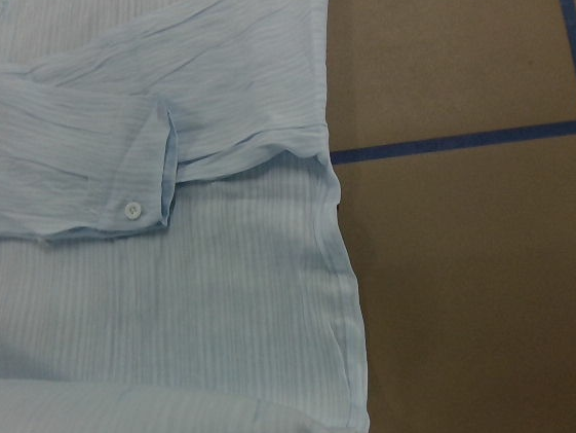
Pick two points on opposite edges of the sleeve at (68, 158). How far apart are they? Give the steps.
True span: about 11.8 cm
Edges: (68, 88), (68, 237)
Apparent span = 237 - 88 = 149 px
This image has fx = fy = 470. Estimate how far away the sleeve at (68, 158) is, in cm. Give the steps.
Distance from the camera = focal length * true span / apparent span = 470 * 11.8 / 149 = 37.2 cm
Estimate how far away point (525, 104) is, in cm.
33.0
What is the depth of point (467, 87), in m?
0.34
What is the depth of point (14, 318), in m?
0.34
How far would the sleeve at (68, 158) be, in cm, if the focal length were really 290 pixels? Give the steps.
Distance from the camera = focal length * true span / apparent span = 290 * 11.8 / 149 = 23.0 cm
